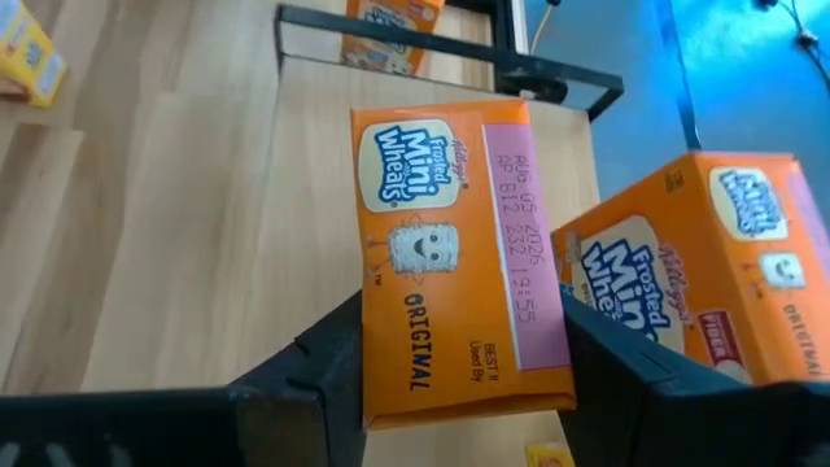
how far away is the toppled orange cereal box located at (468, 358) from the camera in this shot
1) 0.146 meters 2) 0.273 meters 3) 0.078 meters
3
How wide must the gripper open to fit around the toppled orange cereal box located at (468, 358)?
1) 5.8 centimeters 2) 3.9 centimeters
2
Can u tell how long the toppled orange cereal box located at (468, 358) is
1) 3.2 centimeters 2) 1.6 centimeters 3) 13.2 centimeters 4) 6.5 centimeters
4
